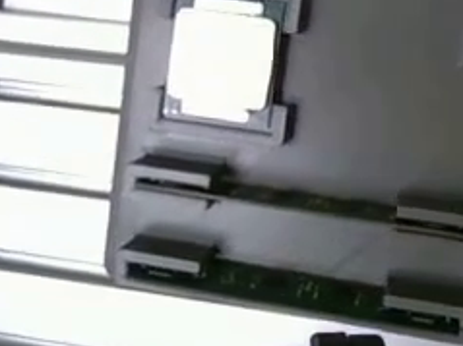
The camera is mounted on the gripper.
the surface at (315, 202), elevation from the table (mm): 16
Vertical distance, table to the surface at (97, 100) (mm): 0
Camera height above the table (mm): 327
